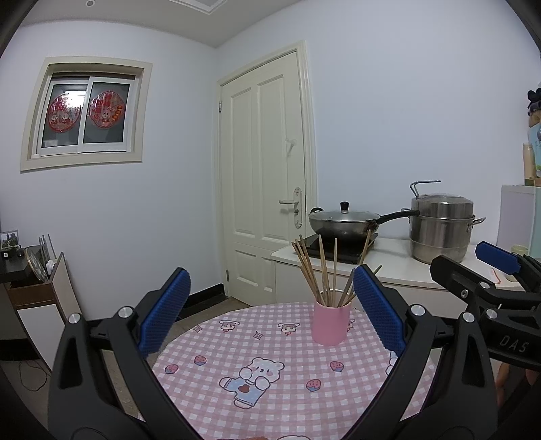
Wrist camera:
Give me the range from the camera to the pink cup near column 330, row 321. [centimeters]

about 36.5 cm

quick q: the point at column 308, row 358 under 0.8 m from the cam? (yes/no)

yes

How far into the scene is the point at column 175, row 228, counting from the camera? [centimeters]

about 154.7 cm

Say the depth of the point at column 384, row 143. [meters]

about 0.917 m

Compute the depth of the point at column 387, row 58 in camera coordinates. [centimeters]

about 79.8 cm

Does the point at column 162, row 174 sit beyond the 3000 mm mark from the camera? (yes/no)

no

